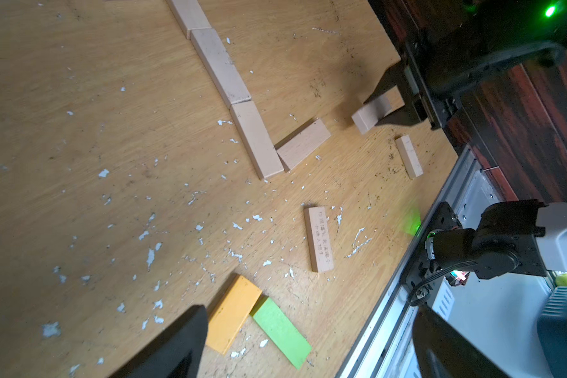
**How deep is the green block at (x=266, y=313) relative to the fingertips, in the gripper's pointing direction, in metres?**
0.085 m

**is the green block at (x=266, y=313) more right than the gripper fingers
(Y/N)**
N

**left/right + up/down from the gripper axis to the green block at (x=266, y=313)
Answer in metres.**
0.040 m left, 0.117 m down

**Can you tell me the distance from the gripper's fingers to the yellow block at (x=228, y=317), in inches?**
5.7 in

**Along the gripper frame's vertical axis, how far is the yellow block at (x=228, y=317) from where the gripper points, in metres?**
0.102 m down

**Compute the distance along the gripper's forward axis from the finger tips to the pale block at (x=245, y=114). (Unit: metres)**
0.208 m

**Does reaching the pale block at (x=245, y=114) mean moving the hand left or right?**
left

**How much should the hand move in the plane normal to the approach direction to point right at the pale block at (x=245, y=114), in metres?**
0.071 m left, 0.051 m up

